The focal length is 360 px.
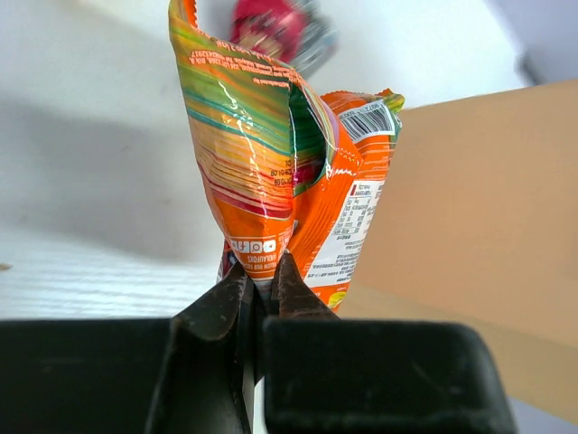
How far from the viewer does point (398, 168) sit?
0.306 m

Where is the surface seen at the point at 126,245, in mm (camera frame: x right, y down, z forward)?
(-111, 18, 252)

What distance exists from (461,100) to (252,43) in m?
0.185

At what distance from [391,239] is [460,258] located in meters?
0.053

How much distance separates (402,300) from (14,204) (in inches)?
9.75

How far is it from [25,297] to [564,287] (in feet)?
0.990

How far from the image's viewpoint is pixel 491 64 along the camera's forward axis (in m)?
0.621

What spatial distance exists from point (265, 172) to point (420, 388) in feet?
0.260

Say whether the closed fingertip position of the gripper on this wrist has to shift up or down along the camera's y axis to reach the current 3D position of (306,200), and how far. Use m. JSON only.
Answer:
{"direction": "up", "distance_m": 0.024}

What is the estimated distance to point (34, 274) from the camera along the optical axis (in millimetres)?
218

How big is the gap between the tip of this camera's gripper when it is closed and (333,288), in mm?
42

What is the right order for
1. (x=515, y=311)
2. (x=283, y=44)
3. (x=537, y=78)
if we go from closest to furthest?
(x=515, y=311) < (x=283, y=44) < (x=537, y=78)

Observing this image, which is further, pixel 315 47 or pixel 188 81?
pixel 315 47

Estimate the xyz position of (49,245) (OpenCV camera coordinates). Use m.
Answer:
(-0.147, 0.016, 0.221)

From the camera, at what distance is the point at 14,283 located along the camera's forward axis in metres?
0.212

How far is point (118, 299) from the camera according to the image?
25.2 cm

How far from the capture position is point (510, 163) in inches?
9.21

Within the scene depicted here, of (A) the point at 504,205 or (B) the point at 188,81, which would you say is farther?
(A) the point at 504,205

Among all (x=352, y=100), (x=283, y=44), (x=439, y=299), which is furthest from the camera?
(x=283, y=44)

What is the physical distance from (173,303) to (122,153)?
12.0 cm

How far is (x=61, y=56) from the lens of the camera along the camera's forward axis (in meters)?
0.217

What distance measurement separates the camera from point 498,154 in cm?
24.5

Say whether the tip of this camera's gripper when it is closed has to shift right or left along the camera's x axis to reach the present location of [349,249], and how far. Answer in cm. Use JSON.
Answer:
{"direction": "right", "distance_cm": 3.7}

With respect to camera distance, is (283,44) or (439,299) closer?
(439,299)

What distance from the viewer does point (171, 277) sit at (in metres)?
0.275

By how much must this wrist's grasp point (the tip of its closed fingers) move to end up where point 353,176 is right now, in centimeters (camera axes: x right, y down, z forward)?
(3.4, -3.5, -0.5)

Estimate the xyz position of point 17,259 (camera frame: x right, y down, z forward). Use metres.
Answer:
(-0.160, 0.024, 0.212)
